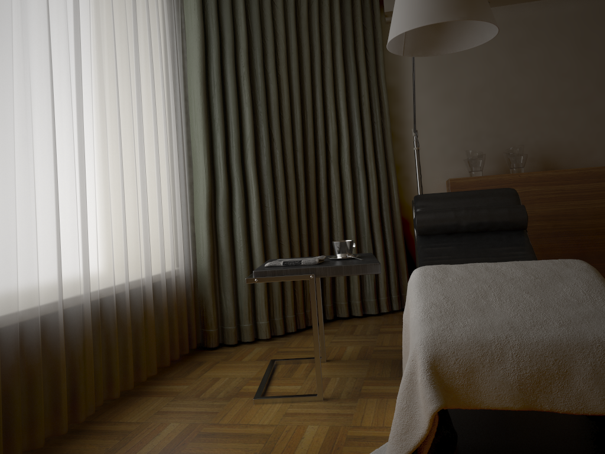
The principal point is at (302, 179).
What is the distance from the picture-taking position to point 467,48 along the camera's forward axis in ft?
7.61

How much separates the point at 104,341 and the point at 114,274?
27cm

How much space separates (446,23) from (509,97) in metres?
1.74

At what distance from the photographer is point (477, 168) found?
3.56 metres

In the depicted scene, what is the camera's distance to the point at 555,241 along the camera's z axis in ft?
10.9

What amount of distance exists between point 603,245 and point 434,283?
2102mm

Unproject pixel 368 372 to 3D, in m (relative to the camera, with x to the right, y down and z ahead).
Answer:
(0.30, 0.87, 2.36)

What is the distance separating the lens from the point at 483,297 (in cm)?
161

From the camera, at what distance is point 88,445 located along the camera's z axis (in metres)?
1.78

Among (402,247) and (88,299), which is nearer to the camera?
(88,299)

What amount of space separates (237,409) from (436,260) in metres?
1.22

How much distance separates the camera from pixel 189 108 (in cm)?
306

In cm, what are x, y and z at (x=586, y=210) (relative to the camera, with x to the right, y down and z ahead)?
(180, 19, 329)

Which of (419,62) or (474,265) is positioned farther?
(419,62)

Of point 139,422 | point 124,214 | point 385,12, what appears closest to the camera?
point 139,422

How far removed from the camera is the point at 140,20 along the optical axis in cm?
264

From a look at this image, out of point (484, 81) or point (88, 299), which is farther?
point (484, 81)

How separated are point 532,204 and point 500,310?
6.72 feet

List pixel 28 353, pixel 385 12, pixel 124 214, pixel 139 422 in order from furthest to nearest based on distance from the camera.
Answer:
pixel 385 12
pixel 124 214
pixel 139 422
pixel 28 353

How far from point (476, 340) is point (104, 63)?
1849 mm

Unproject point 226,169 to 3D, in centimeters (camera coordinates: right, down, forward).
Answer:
(-45, -6, 306)

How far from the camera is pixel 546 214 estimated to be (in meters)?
3.34

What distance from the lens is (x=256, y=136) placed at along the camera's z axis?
3230 millimetres
